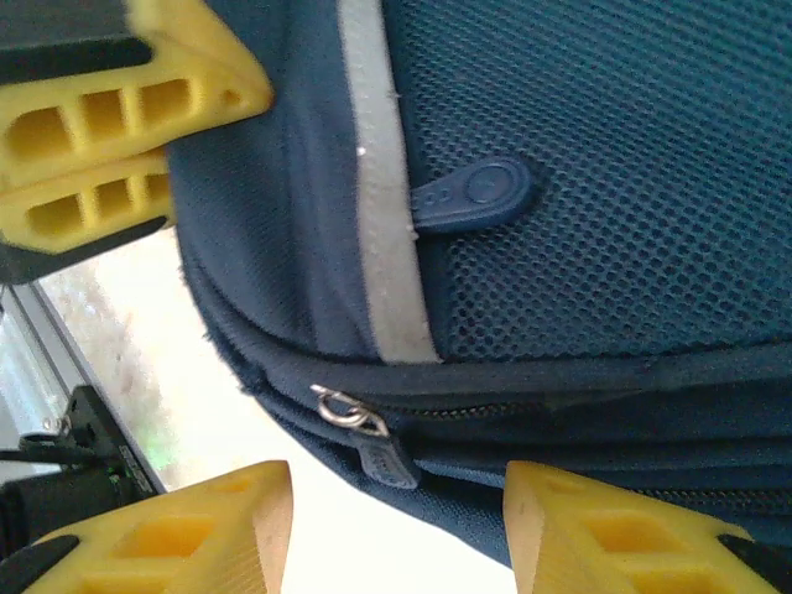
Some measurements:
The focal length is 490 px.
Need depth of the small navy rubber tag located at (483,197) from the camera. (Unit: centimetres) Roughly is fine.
9
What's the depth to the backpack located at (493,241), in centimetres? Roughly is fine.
9
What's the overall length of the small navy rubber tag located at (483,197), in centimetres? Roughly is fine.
2
